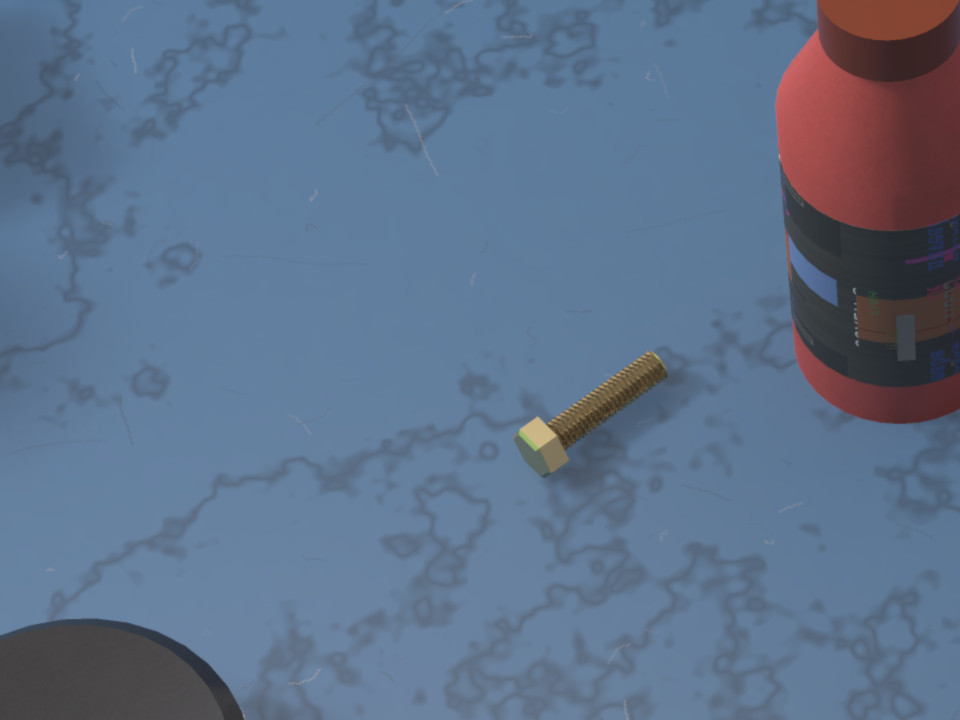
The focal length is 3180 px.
the camera and pixel column 868, row 58 more than 300 mm apart? Answer yes or no.
yes
What distance is the bolt near column 586, row 414 from the camera at in millimeters?
739
Is pixel column 850, row 145 nearer the camera than pixel column 755, row 165, or is it the reverse?
pixel column 850, row 145
